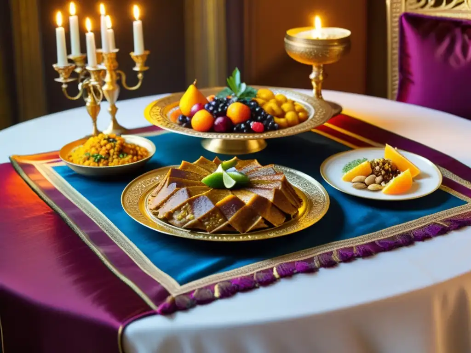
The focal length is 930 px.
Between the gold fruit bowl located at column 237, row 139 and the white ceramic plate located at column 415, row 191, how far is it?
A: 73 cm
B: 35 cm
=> B
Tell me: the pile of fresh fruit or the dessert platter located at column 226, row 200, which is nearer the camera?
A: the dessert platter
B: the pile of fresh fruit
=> A
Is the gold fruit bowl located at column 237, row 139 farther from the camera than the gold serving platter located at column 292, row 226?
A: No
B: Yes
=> B
